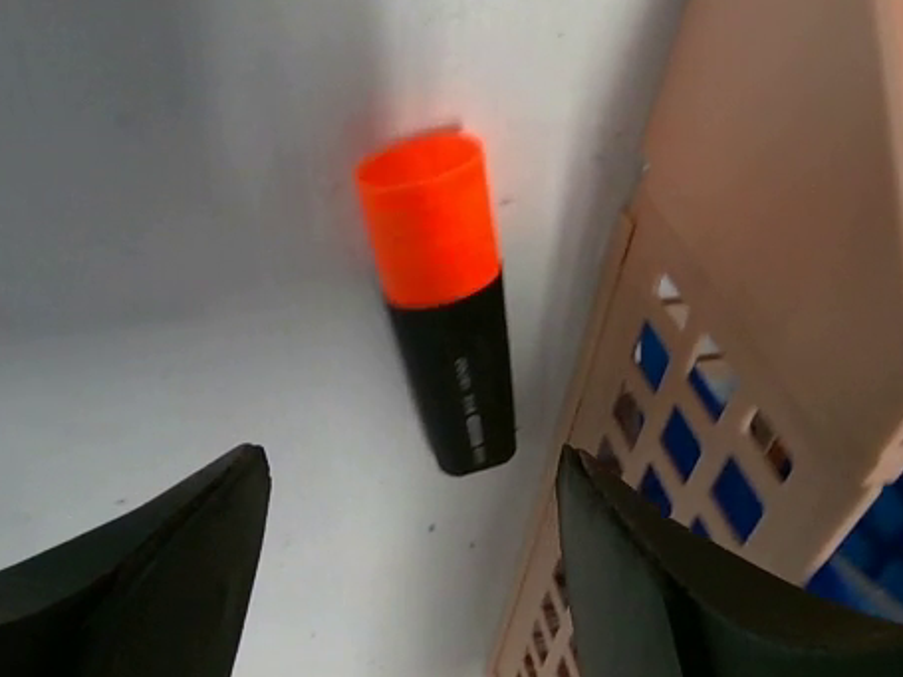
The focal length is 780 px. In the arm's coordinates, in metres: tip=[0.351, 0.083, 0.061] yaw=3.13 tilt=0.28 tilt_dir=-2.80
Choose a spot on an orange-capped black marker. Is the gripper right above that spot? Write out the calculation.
Orange-capped black marker: at (443, 314)
Where the gripper would land: (358, 278)
Gap right in the picture ≈ 0.017 m
Gap up in the picture ≈ -0.002 m
Picture right, in the arm's axes = (cos(yaw), sin(yaw)) = (cos(3.13), sin(3.13)) = (-1.000, 0.012)
Picture up, in the arm's axes = (-sin(yaw), cos(yaw)) = (-0.012, -1.000)
Move = gap right × picture right + gap up × picture up = 0.017 × (-1.000, 0.012) + (-0.002) × (-0.012, -1.000) = (-0.017, 0.002) m
Target = tip + move = (0.351, 0.083) + (-0.017, 0.002) = (0.334, 0.085) m
Distance to move = √((-0.017)² + 0.002²) = 0.017 m
Lined up (within 0.02 m)? 0.017 < 0.02, so yes
